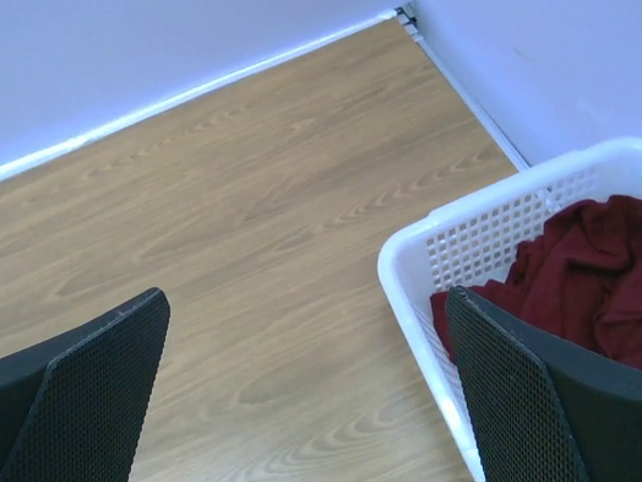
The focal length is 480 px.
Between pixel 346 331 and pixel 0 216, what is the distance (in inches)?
20.41

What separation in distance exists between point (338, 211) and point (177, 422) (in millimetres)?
277

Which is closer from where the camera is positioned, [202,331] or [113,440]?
[113,440]

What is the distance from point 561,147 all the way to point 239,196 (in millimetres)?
374

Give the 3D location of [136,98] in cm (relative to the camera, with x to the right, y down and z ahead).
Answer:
(-27.4, -21.1, 70.9)

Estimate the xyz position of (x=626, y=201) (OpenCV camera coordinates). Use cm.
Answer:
(26.5, -3.4, 41.2)

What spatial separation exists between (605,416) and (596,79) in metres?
0.451

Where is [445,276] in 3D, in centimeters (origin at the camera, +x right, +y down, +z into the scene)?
(11.5, 3.3, 44.3)

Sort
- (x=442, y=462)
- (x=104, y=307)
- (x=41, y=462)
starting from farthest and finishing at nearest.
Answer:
(x=104, y=307) → (x=442, y=462) → (x=41, y=462)

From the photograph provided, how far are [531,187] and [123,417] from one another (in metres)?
0.377

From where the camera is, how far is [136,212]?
615mm

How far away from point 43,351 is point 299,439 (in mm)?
376

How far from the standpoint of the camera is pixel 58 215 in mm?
640

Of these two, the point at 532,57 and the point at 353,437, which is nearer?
the point at 353,437

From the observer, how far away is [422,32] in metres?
0.744

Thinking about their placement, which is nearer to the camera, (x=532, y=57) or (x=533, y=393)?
(x=533, y=393)

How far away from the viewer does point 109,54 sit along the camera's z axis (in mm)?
643

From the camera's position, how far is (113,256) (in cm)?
58.6

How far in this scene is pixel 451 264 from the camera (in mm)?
436

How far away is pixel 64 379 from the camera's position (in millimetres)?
92

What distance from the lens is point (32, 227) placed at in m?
0.638

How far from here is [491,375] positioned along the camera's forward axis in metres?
0.110

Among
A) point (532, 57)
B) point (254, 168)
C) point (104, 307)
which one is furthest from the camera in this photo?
point (254, 168)
